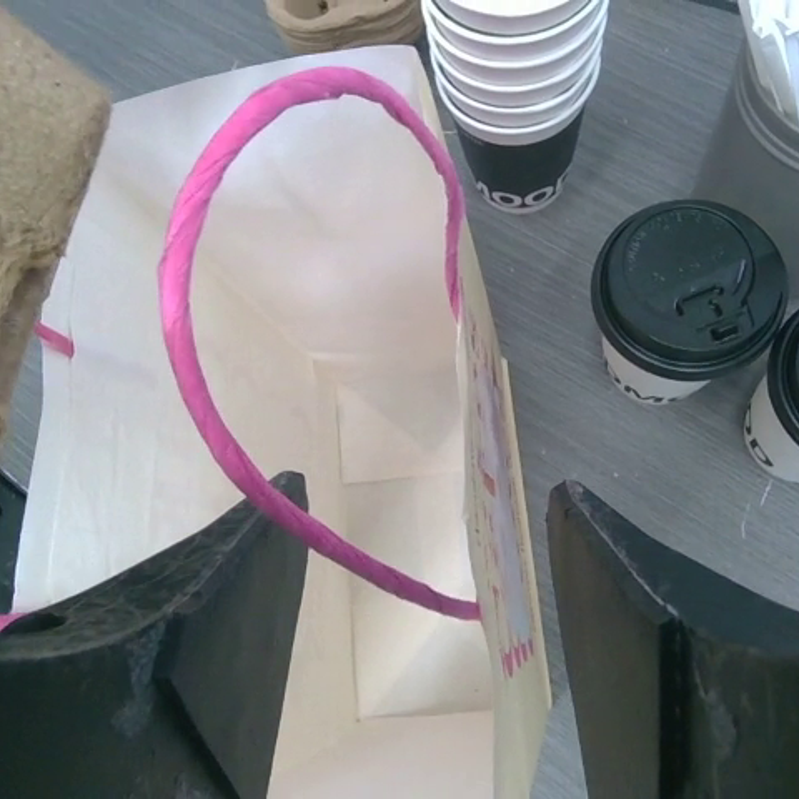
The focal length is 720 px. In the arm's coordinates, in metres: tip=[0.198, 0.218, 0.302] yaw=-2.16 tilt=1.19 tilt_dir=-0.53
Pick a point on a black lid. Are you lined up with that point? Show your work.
Black lid: pixel (691, 275)
Spot straight below the gripper: (503, 589)
Error right in the picture ≈ 0.098 m
Error up in the picture ≈ 0.134 m
Picture right, in the arm's axes = (cos(yaw), sin(yaw)) = (cos(-2.16), sin(-2.16)) = (-0.556, -0.831)
Picture up, in the arm's axes = (-sin(yaw), cos(yaw)) = (0.831, -0.556)
Move = error right * picture right + error up * picture up = 0.098 * (-0.556, -0.831) + 0.134 * (0.831, -0.556) = (0.057, -0.156) m
Target = tip + move = (0.198, 0.218) + (0.057, -0.156) = (0.255, 0.062) m
Distance to move = sqrt(0.057^2 + (-0.156)^2) = 0.166 m
Lined up (within 0.02 m)? 0.166 >= 0.02, so no
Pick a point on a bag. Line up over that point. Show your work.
Bag: pixel (358, 387)
Spot straight below the gripper: (503, 589)
Error right in the picture ≈ -0.090 m
Error up in the picture ≈ 0.127 m
Picture right, in the arm's axes = (cos(yaw), sin(yaw)) = (cos(-2.16), sin(-2.16)) = (-0.556, -0.831)
Picture up, in the arm's axes = (-sin(yaw), cos(yaw)) = (0.831, -0.556)
Move = error right * picture right + error up * picture up = -0.090 * (-0.556, -0.831) + 0.127 * (0.831, -0.556) = (0.156, 0.004) m
Target = tip + move = (0.198, 0.218) + (0.156, 0.004) = (0.354, 0.222) m
Distance to move = sqrt(0.156^2 + 0.004^2) = 0.156 m
Lined up before moving (within 0.02 m)? 0.156 >= 0.02, so no
